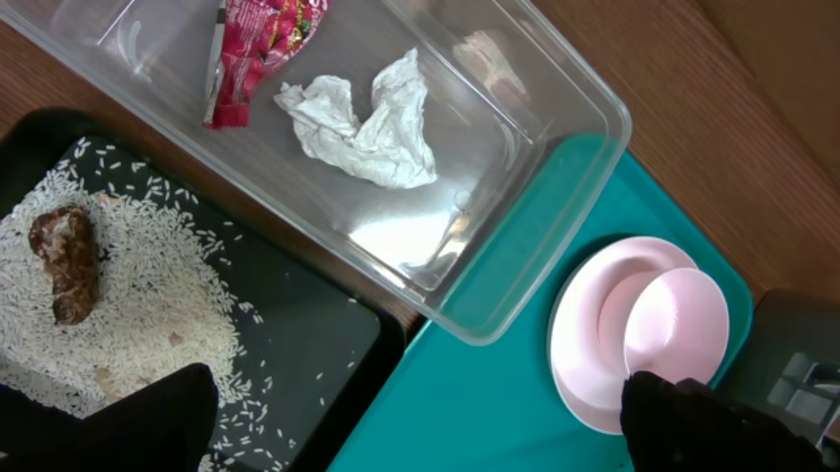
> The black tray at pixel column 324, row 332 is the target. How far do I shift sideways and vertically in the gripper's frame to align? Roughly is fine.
left by 3 inches, down by 5 inches
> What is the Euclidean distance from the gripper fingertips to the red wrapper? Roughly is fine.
around 11 inches
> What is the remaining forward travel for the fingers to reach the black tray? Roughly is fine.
around 8 inches
